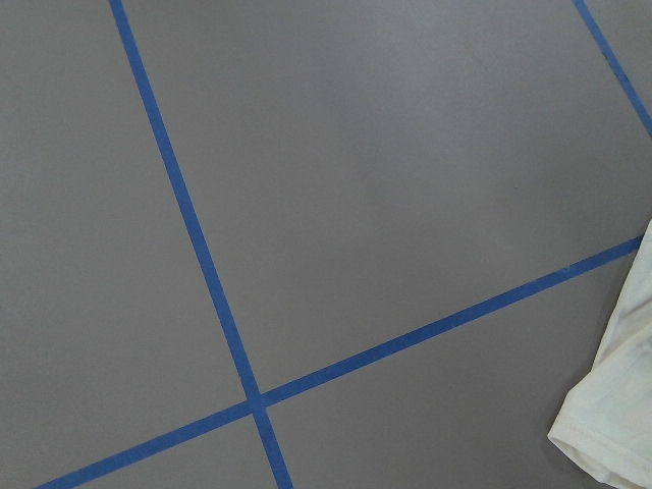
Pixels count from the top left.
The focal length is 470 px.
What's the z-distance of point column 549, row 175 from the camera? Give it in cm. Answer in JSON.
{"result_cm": 39.9}
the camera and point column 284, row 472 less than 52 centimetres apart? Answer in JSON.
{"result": true}
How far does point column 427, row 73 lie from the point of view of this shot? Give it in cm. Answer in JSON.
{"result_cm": 41.2}
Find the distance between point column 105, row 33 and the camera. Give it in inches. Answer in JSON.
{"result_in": 15.7}
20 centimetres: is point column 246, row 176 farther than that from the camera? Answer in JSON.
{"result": true}
